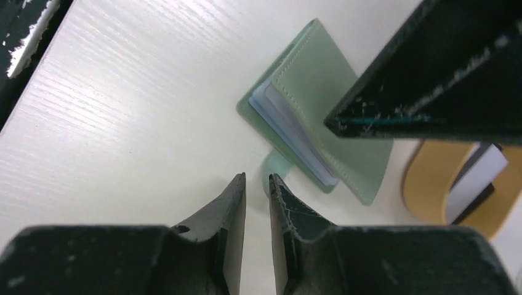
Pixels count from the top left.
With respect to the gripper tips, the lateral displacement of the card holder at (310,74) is 3.1 cm right.
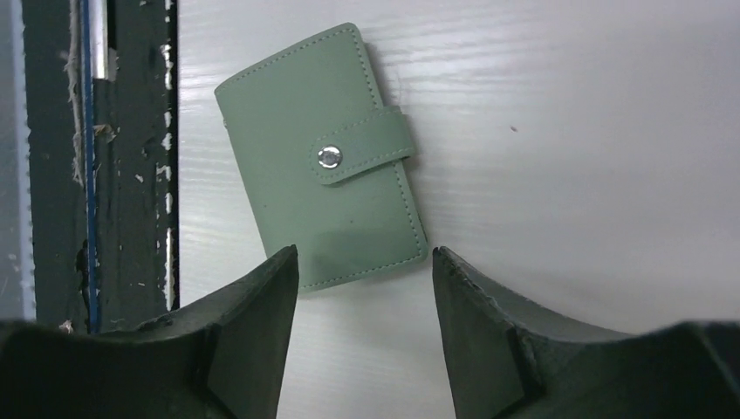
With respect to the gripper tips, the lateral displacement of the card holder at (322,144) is 1.7 cm left.
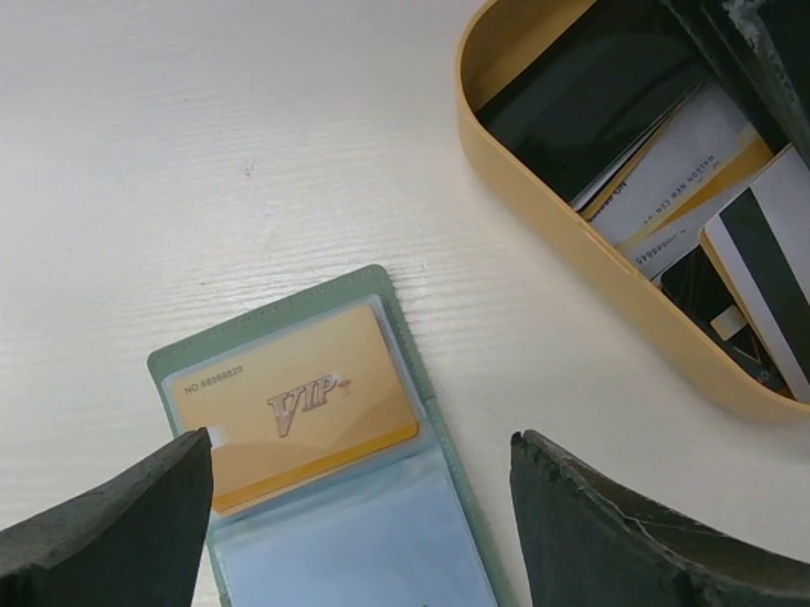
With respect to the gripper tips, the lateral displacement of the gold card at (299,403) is 2.4 cm left.
